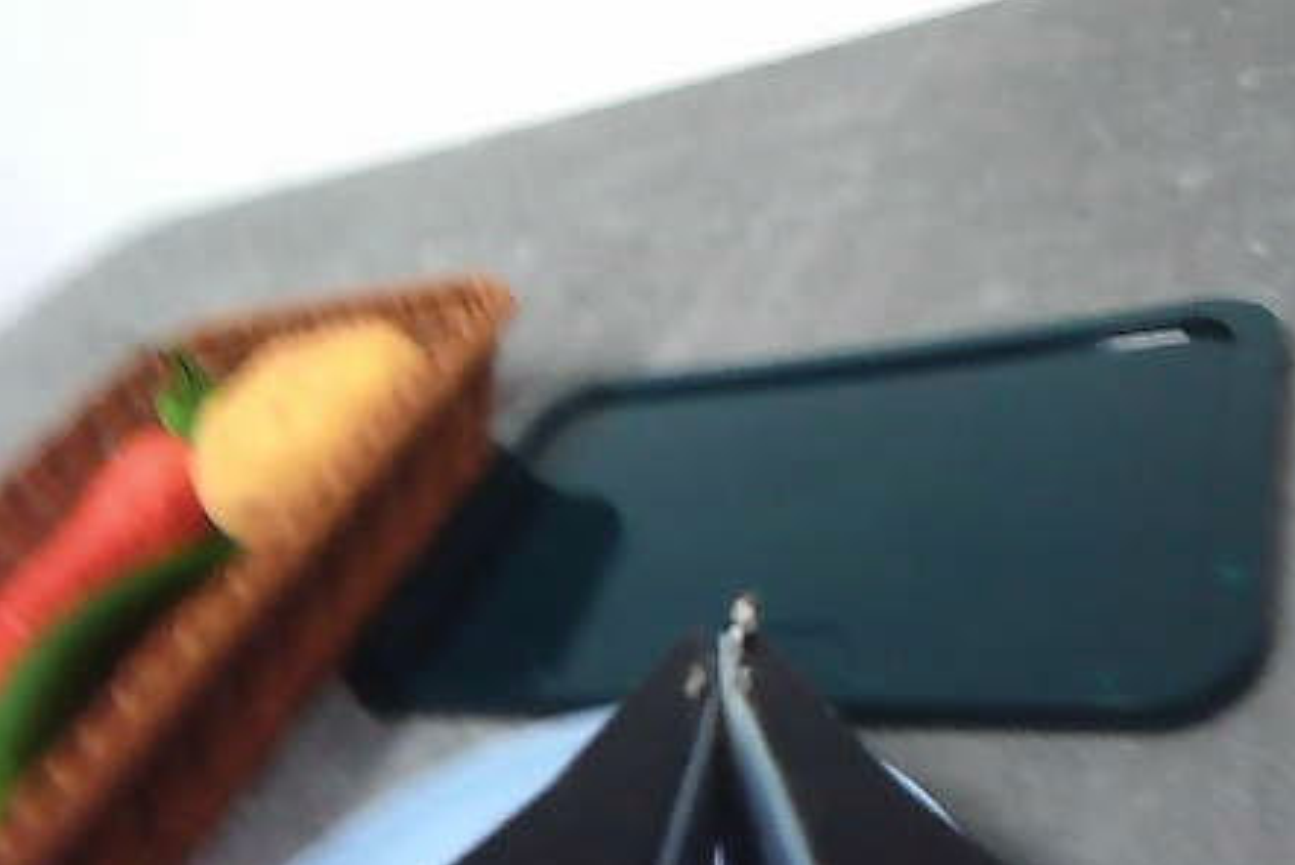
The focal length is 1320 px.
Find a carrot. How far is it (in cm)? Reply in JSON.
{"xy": [54, 573], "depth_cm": 45.6}
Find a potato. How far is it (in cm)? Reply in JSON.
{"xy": [303, 429], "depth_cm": 43.8}
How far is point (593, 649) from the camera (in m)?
0.38
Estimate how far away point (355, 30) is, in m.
0.85
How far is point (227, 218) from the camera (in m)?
0.95
